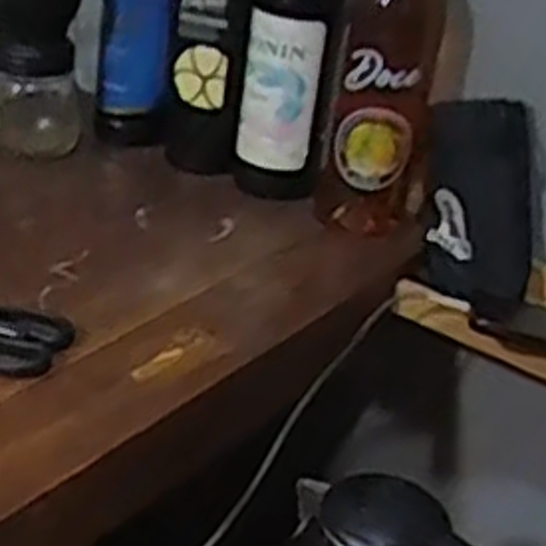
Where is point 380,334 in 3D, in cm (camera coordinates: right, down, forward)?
(9.5, 5.5, 100.8)

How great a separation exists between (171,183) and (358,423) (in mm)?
308

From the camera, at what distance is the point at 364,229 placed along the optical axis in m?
0.948

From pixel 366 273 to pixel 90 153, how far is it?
0.280 metres

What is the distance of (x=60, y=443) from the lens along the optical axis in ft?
2.097

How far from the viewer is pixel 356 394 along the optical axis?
1.093 meters

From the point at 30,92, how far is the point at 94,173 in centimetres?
9.2

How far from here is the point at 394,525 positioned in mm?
762

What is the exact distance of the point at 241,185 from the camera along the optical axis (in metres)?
0.995

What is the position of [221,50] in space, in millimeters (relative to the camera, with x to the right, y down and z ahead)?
(-44, -182, 956)

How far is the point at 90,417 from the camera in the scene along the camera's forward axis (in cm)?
66.9

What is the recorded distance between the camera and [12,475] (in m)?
0.603

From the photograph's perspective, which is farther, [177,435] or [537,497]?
[537,497]

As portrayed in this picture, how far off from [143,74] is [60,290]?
279mm

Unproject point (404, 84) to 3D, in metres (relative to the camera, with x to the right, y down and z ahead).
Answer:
(0.095, -0.136, 0.853)

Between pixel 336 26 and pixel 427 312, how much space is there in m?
0.229

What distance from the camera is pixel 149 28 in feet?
3.171

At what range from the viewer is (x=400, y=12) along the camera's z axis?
85.9cm

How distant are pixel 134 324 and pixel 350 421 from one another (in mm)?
418

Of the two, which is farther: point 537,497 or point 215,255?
point 537,497
